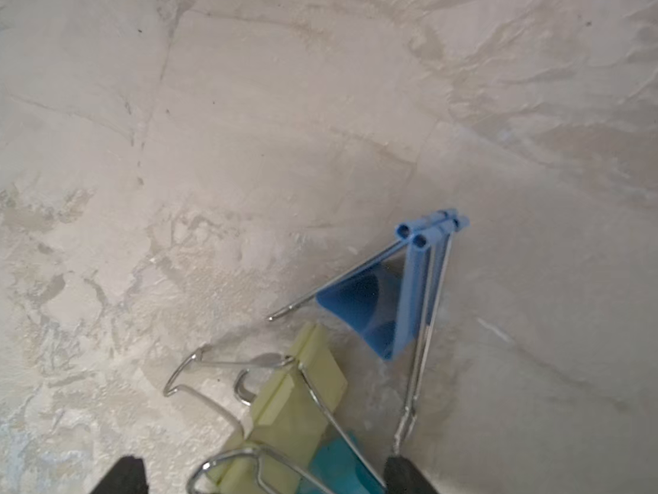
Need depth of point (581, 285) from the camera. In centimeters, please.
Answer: 14.4 centimeters.
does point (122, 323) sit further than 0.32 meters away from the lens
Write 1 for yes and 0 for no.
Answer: 0
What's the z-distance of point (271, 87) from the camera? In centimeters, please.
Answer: 18.7 centimeters.
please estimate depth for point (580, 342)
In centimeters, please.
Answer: 14.0 centimeters.
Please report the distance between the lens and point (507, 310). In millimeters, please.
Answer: 146 millimeters.
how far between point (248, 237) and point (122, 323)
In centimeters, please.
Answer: 7.2 centimeters.
